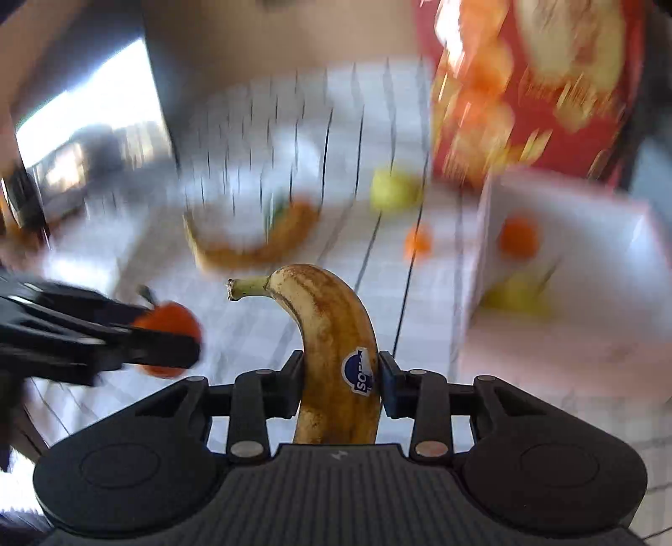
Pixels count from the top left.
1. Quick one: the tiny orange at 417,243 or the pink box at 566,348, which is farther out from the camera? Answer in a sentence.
Of the pink box at 566,348 and the tiny orange at 417,243, the camera is farther from the tiny orange.
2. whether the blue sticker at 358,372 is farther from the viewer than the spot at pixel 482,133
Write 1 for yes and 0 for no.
0
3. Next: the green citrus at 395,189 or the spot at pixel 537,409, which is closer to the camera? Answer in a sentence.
Measured from the camera, the closer of the green citrus at 395,189 and the spot at pixel 537,409 is the spot at pixel 537,409.
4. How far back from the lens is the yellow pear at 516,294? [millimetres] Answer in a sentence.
Relative to the camera, the yellow pear at 516,294 sits at a depth of 175 millimetres.
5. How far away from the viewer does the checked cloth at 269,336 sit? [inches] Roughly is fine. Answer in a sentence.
From the viewpoint of this photo, the checked cloth at 269,336 is 11 inches away.
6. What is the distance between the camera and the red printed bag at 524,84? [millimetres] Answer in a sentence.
From the viewpoint of this photo, the red printed bag at 524,84 is 230 millimetres away.
